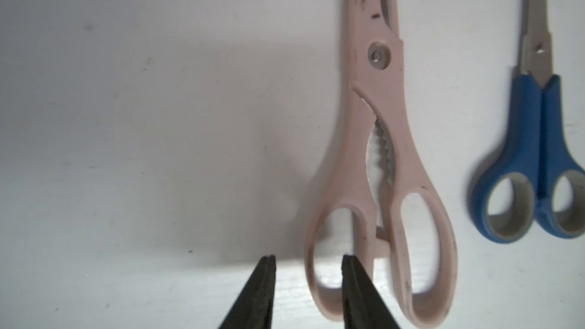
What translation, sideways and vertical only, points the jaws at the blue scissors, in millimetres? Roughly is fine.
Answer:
right by 111, up by 30
